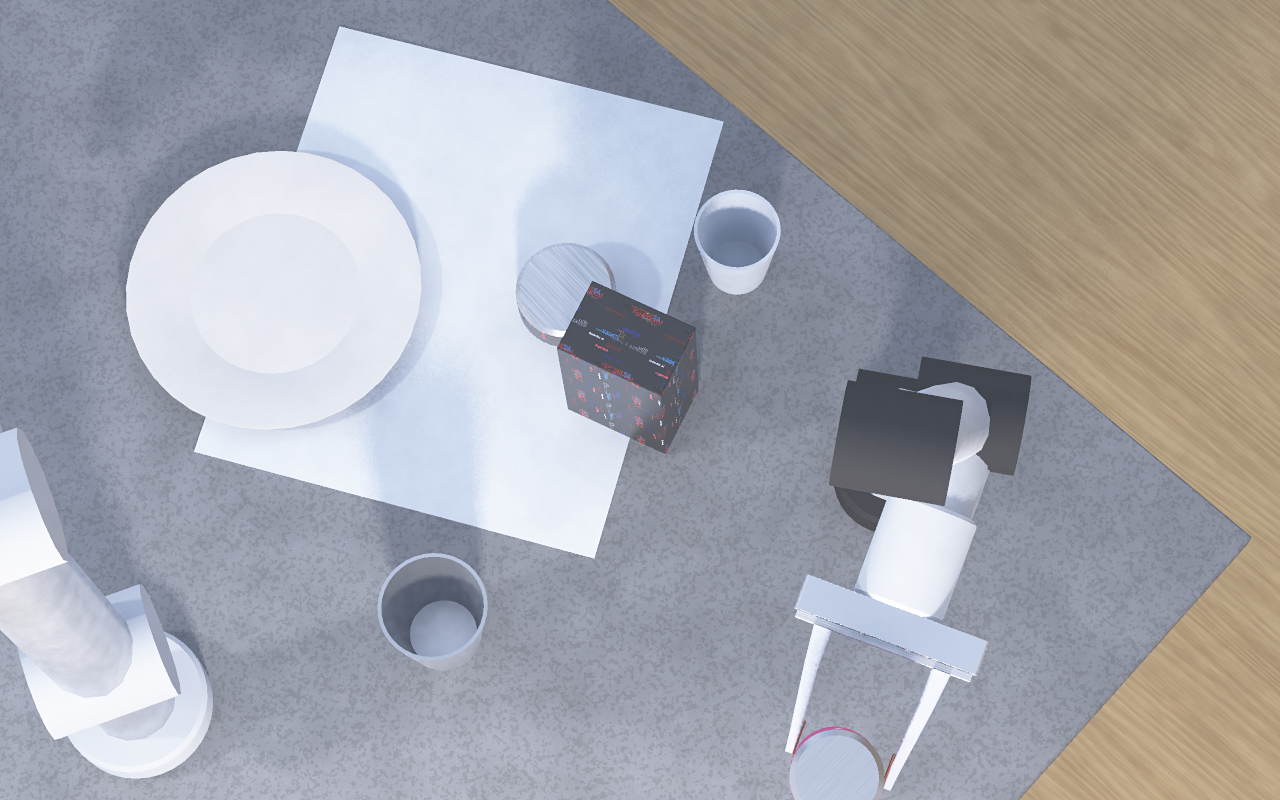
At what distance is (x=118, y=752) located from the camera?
2382 mm

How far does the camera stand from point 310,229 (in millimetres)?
2548

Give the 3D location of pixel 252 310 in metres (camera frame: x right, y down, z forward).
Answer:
(-0.332, -0.077, 2.527)

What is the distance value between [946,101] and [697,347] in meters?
1.166

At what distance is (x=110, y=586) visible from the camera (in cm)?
246.1

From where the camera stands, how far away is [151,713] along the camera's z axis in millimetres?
2339

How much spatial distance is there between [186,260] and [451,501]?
12.50 inches

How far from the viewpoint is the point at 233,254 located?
2543 mm

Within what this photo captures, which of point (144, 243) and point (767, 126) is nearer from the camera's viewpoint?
point (144, 243)

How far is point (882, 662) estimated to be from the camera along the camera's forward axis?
2420 mm

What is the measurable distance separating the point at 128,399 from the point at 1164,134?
5.028 ft

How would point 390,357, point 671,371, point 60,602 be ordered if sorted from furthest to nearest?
point 390,357, point 671,371, point 60,602

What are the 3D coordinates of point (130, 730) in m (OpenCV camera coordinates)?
(-0.407, 0.264, 2.351)

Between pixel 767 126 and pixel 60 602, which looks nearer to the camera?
pixel 60 602

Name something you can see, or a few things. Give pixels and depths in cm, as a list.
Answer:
- plate (273, 290): 253.2 cm
- box (629, 367): 233.5 cm

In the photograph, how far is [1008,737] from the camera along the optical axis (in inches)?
94.39

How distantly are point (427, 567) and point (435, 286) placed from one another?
0.914ft

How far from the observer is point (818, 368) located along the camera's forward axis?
250.0cm
